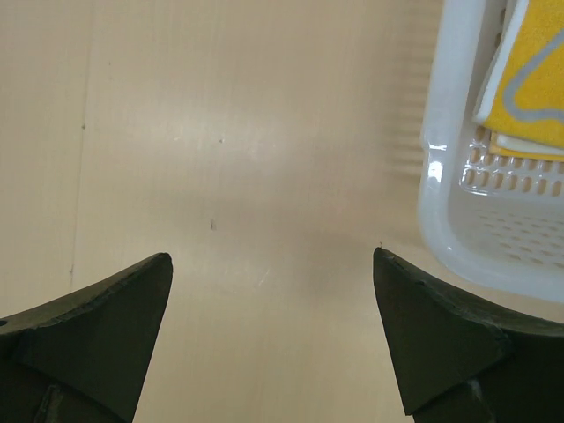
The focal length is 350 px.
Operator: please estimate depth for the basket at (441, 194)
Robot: 16.6 centimeters
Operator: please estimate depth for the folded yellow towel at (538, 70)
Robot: 18.7 centimeters
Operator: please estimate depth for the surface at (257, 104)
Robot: 27.8 centimeters
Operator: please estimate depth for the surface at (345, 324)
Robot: 28.7 centimeters
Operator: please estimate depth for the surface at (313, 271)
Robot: 28.6 centimeters
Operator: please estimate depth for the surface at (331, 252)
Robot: 28.1 centimeters
